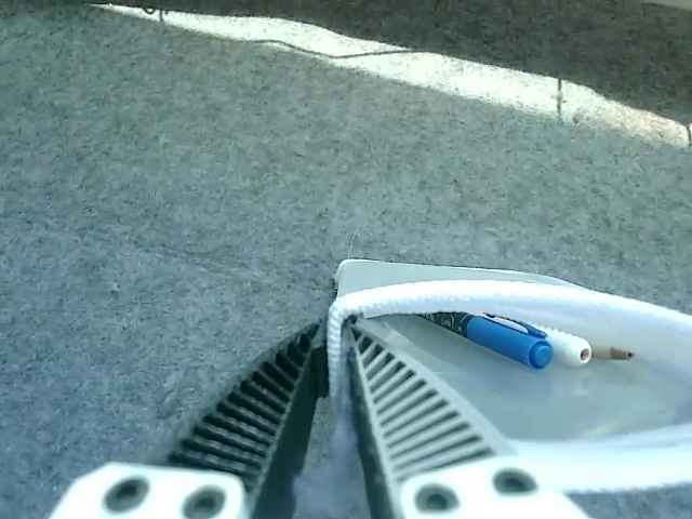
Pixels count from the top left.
Question: Please estimate how far the point at [116, 447] lies from the point at [503, 160].
Options: 30.7 centimeters | 120.4 centimeters | 238.2 centimeters | 60.8 centimeters
Answer: 30.7 centimeters

Question: Length of the straight line joining the point at [585, 209] and the point at [131, 362]?
Options: 31.1 centimeters | 67.0 centimeters | 45.7 centimeters
Answer: 31.1 centimeters

Question: How far into the scene is the point at [116, 447], counting from the camera?
Options: 28.4 centimeters | 13.0 centimeters
Answer: 28.4 centimeters

Question: what is distance of the point at [131, 362] to the camera
Options: 133.8 centimeters | 283.8 centimeters | 63.1 centimeters | 29.7 centimeters
Answer: 29.7 centimeters

Question: Depth to the point at [585, 209], please.
Options: 33.3 centimeters | 15.2 centimeters
Answer: 33.3 centimeters

